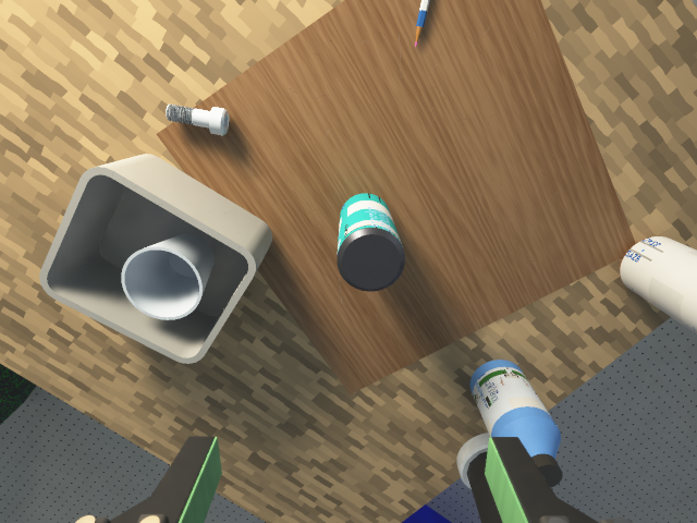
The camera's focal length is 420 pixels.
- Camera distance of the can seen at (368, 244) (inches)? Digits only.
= 12.6
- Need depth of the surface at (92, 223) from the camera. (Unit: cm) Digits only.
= 40.7
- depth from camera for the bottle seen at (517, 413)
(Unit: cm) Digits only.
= 43.0
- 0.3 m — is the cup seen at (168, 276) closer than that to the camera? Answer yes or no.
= No
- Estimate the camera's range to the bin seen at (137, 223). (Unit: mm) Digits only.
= 449
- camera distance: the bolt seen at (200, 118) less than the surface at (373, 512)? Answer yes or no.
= Yes
